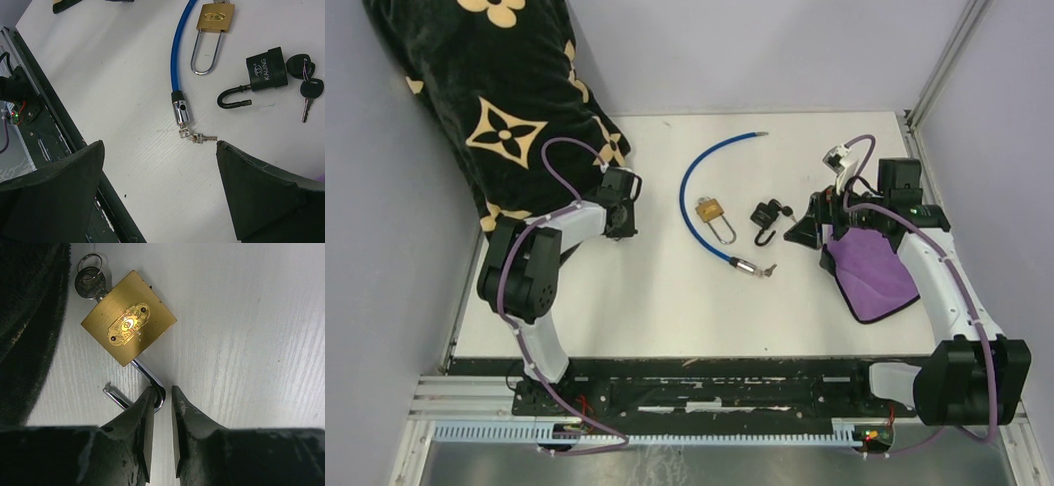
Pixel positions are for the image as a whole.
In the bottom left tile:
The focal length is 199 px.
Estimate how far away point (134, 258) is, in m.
0.12
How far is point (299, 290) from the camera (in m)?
0.13
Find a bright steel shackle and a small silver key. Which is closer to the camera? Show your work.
Bright steel shackle: at (147, 372), depth ≈ 14.3 cm
Small silver key: at (87, 284), depth ≈ 12.1 cm
Compare the depths: 12.1 < 14.3
Answer: small silver key
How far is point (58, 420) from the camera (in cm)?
16.0
